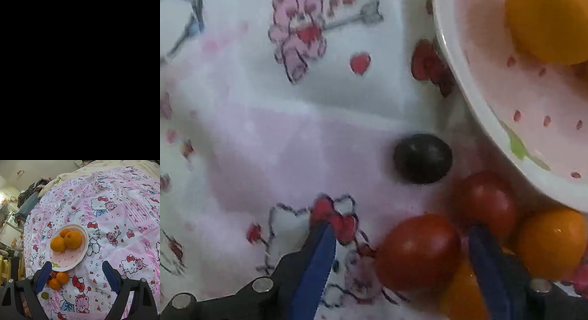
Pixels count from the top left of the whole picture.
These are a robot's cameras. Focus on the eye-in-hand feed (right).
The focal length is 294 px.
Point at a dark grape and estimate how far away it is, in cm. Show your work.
Position in the image: (422, 158)
Edge pixels: (392, 159), (453, 159)
Apparent span = 453 − 392 = 61 px
Actual span ≈ 2.7 cm
Depth = focal length × actual span / apparent span = 294 × 2.7 / 61 = 13.0 cm
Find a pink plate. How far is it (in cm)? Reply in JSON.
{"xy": [566, 130], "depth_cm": 16.3}
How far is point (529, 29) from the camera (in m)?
0.13
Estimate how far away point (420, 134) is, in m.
0.13
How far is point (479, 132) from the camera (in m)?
0.14
